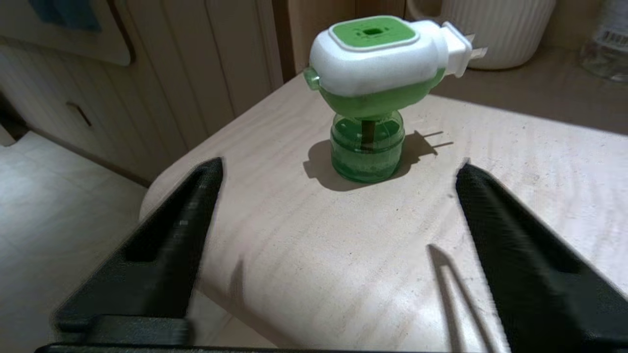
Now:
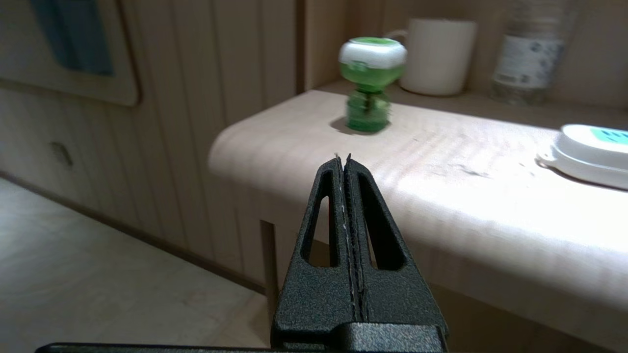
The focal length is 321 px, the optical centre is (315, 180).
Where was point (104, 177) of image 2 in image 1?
[121, 138]
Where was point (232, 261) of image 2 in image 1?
hidden
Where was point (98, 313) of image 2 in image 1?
hidden
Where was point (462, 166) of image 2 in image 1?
hidden
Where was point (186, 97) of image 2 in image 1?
[180, 56]
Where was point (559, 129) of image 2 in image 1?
out of view
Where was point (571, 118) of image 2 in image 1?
out of view
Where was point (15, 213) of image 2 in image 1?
[53, 172]
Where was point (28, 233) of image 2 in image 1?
[66, 192]
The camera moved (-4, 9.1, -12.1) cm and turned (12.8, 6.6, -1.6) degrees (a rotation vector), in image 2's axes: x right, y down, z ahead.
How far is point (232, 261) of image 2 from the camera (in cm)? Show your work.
In image 1: hidden, so can't triangulate
Depth ≈ 109.5 cm
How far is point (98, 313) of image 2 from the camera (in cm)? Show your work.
In image 1: hidden, so can't triangulate
Depth ≈ 101.4 cm
